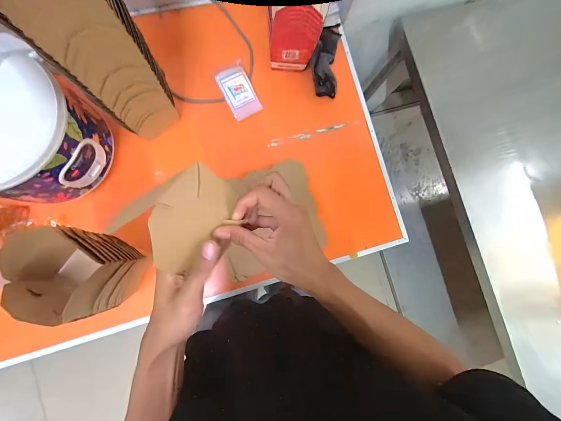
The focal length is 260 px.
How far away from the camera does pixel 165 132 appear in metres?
0.679

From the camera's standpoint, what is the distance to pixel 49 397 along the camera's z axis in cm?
129.8

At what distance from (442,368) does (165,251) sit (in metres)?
0.356

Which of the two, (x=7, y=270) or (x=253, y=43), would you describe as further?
(x=253, y=43)

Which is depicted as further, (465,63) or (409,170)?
(409,170)

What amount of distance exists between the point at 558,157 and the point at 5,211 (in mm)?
1434

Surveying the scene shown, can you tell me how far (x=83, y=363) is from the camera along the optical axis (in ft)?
4.627

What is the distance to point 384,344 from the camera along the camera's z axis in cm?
34.1

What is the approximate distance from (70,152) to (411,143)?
1416 mm

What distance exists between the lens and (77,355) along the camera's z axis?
139.1cm

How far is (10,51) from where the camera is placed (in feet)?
1.384

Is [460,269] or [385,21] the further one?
[460,269]

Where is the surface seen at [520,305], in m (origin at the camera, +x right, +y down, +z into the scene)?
(0.698, 0.277, 0.770)

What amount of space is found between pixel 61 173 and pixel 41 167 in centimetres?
4.9

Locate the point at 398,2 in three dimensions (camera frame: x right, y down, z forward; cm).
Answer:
(32.9, -58.2, 73.9)

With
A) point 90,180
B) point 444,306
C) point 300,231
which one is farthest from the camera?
point 444,306

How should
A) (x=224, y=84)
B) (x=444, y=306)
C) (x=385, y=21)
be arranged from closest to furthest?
(x=224, y=84)
(x=385, y=21)
(x=444, y=306)

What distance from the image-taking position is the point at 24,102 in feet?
1.515

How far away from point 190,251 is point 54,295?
334mm

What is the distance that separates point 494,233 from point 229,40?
97.9 centimetres

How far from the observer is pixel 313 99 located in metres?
0.696

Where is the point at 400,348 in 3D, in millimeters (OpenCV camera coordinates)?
(152, 175, 336)

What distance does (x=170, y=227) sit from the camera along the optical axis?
0.266m
